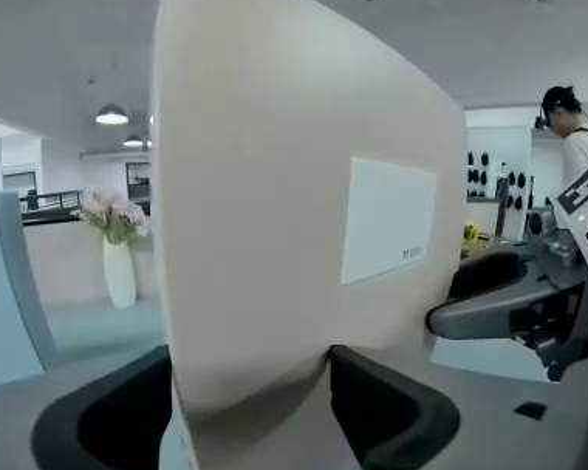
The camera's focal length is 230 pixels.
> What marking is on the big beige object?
It has a white rectangular label with small dark print near its lower right corner.
> How far away from the viewer does pixel 135,53 sit? I need it in centimetres.
about 255.1 centimeters
> Give me the depth of the spot at pixel 282,195. I need it in centimetres.
about 6.5 centimeters
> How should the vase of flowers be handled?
Hold the vase gently around its body and keep it upright so it doesn't tip or crush the flowers.
> Along the viewing direction, how far away is pixel 457,156? I need it in centimetres.
about 13.6 centimeters
> How far is the spot at pixel 282,195 from pixel 356,96? I need it in centimetres.
about 4.8 centimeters
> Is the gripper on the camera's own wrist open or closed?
It is partly open, with its two fingers apart.
